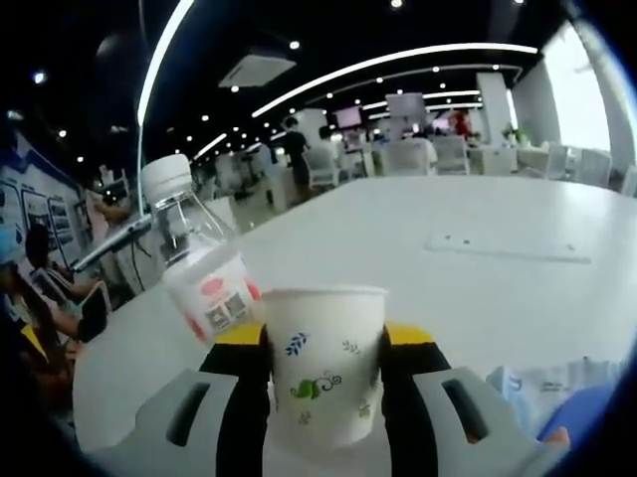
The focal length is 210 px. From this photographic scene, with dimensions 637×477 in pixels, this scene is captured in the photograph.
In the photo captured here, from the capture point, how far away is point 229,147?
4.327 metres

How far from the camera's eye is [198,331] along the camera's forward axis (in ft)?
0.328

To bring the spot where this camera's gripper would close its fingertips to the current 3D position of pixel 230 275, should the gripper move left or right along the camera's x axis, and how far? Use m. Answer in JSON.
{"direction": "left", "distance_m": 0.063}

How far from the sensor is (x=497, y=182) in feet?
1.682

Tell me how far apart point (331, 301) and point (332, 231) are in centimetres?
35.0

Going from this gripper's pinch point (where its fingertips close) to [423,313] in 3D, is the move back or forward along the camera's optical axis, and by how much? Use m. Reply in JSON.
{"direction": "forward", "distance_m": 0.048}

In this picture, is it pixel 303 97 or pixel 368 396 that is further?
pixel 303 97

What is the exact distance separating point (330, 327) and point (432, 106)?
5.792 metres

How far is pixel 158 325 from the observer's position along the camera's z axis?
0.737ft

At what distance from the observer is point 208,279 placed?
9.7cm

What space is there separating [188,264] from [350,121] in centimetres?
341.6

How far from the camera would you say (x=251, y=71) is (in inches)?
90.67

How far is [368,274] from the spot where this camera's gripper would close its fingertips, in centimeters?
14.0

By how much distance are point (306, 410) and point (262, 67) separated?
348.1 cm

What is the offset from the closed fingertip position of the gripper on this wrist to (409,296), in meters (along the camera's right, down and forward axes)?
(0.080, 0.010, 0.075)

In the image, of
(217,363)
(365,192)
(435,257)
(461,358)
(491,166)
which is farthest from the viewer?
(491,166)

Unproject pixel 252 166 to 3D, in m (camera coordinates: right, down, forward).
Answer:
(-1.622, -1.561, 4.493)

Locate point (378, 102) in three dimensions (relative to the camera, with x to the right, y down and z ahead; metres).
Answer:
(1.363, -3.232, 4.341)

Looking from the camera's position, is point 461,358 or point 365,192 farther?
point 365,192

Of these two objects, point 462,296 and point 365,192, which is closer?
point 462,296

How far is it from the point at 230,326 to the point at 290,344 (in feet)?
0.167

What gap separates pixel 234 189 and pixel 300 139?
2.211m

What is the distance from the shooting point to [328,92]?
4.414 meters

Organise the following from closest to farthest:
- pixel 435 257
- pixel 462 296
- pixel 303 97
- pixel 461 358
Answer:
pixel 461 358 < pixel 462 296 < pixel 435 257 < pixel 303 97

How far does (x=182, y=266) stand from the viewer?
0.299 feet

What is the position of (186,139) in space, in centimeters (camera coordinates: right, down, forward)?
(-321.9, -224.0, 386.7)

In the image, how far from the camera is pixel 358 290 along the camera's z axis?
0.284 feet
